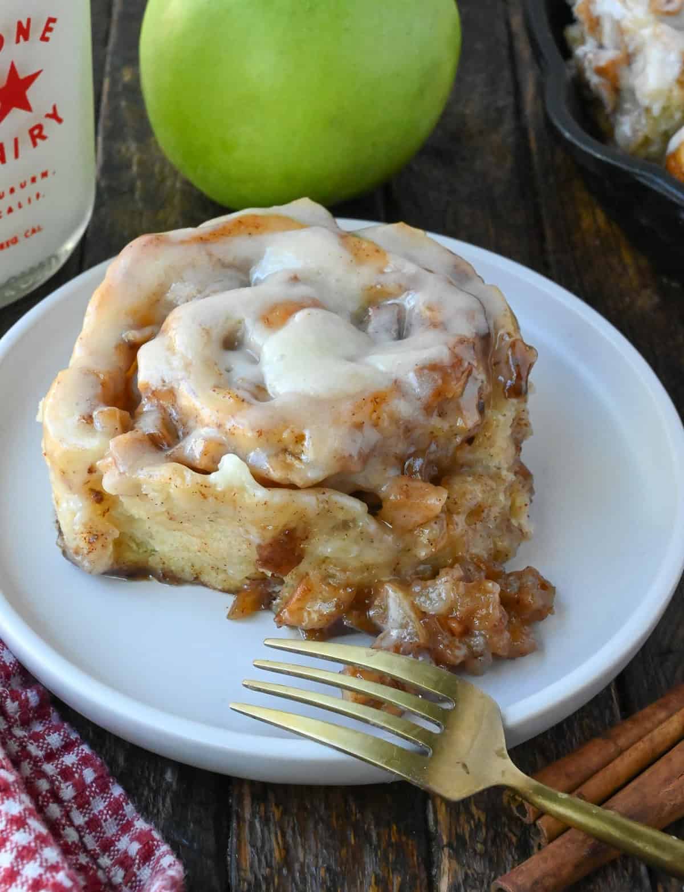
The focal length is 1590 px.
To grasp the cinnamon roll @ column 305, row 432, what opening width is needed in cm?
8.6 cm
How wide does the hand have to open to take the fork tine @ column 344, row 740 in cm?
0.4 cm
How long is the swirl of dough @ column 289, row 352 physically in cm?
8.3 cm
